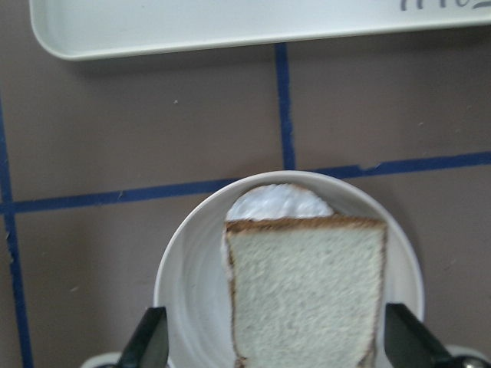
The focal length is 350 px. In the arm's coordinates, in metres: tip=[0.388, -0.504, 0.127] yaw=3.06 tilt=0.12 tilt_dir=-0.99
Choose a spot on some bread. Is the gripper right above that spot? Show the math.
Bread: at (305, 280)
Where the gripper would land: (274, 271)
Error right in the picture ≈ 0.021 m
Error up in the picture ≈ -0.007 m
Picture right, in the arm's axes = (cos(yaw), sin(yaw)) = (cos(3.06), sin(3.06)) = (-0.997, 0.082)
Picture up, in the arm's axes = (-sin(yaw), cos(yaw)) = (-0.082, -0.997)
Move = error right × picture right + error up × picture up = 0.021 × (-0.997, 0.082) + (-0.007) × (-0.082, -0.997) = (-0.020, 0.009) m
Goal = tip + move = (0.388, -0.504) + (-0.020, 0.009) = (0.368, -0.495) m
Distance to move = √((-0.020)² + 0.009²) = 0.022 m
Lined up (within 0.02 m)? 0.022 ≥ 0.02, so no
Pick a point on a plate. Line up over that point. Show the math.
Plate: at (192, 287)
Where the gripper would land: (274, 271)
Error right in the picture ≈ -0.066 m
Error up in the picture ≈ -0.023 m
Picture right, in the arm's axes = (cos(yaw), sin(yaw)) = (cos(3.06), sin(3.06)) = (-0.997, 0.082)
Picture up, in the arm's axes = (-sin(yaw), cos(yaw)) = (-0.082, -0.997)
Move = error right × picture right + error up × picture up = -0.066 × (-0.997, 0.082) + (-0.023) × (-0.082, -0.997) = (0.068, 0.018) m
Goal = tip + move = (0.388, -0.504) + (0.068, 0.018) = (0.456, -0.486) m
Distance to move = √(0.068² + 0.018²) = 0.070 m
Lined up to begin with (within 0.02 m)? 0.070 ≥ 0.02, so no
